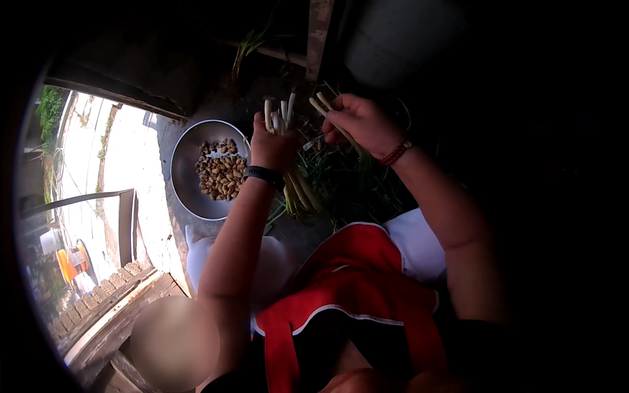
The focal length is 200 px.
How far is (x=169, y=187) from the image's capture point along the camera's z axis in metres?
0.595

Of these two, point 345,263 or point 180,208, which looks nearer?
point 345,263

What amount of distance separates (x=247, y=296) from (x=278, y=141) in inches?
9.67

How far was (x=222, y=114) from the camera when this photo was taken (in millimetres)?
572

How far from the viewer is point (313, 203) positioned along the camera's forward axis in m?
0.363

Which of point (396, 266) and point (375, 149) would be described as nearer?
point (375, 149)

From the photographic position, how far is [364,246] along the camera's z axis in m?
0.445

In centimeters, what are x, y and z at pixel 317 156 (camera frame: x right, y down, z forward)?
(-2.6, -13.4, 61.3)

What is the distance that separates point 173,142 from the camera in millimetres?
577

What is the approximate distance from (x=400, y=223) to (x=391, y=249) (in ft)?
0.204

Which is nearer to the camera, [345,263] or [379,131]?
[379,131]

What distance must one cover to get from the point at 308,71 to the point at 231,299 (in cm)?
59.9

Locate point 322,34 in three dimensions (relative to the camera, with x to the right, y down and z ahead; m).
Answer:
(-0.007, -0.340, 0.310)

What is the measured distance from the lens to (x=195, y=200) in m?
0.569

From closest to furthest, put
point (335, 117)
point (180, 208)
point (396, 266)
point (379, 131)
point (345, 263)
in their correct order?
point (379, 131) < point (335, 117) < point (396, 266) < point (345, 263) < point (180, 208)

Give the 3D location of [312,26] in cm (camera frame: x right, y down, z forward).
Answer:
(-2.7, -35.2, 29.2)

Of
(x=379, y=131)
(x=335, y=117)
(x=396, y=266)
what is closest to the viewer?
(x=379, y=131)

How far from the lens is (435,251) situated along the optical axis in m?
0.334

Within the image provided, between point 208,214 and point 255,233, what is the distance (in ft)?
1.349

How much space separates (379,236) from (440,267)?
0.490 ft

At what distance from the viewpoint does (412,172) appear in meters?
0.258

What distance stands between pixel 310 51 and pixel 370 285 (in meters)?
0.507

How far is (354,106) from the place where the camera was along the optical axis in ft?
0.870
